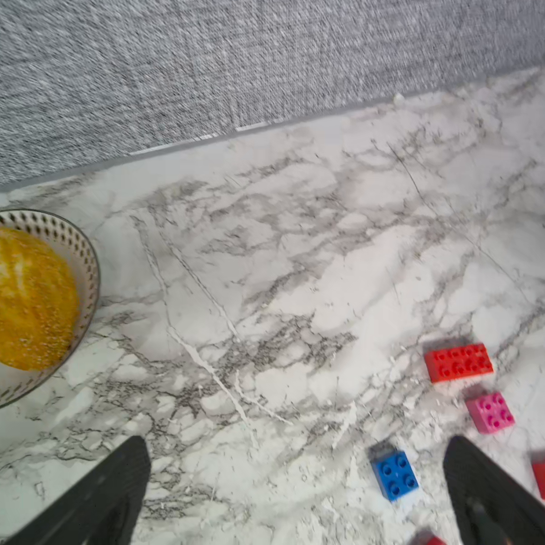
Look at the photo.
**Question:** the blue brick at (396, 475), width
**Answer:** 33 mm.

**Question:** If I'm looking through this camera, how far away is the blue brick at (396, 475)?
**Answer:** 284 mm.

